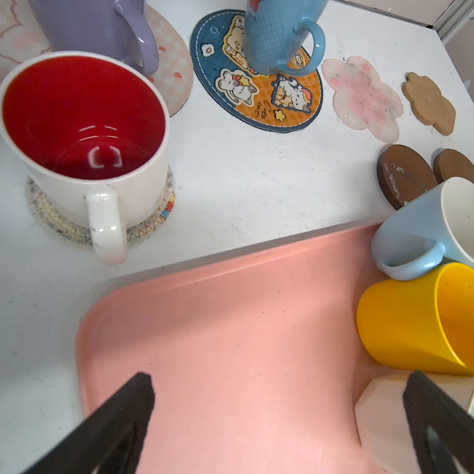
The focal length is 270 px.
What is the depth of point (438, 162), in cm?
42.9
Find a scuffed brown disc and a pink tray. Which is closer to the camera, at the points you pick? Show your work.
Scuffed brown disc: at (403, 170), depth ≈ 38.1 cm
Pink tray: at (240, 333), depth ≈ 22.9 cm
Comparison: 22.9 < 38.1
Closer to the camera: pink tray
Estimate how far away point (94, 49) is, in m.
0.224
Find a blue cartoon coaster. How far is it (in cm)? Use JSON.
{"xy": [277, 102], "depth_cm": 33.6}
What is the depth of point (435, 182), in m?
0.405
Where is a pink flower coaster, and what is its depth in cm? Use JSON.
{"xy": [369, 106], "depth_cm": 41.1}
